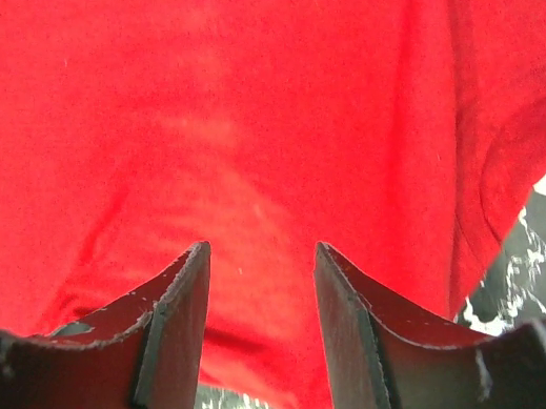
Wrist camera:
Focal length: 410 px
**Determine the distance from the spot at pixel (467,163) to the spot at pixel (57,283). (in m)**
Roughly 0.362 meters in a straight line.

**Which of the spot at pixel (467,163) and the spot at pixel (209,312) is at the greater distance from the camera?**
Looks like the spot at pixel (209,312).

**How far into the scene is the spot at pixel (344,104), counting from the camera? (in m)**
0.300 meters from the camera.

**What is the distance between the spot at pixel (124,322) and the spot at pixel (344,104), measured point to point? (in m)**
The distance is about 0.255 meters.

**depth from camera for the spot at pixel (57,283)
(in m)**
Looks like 0.375 meters.

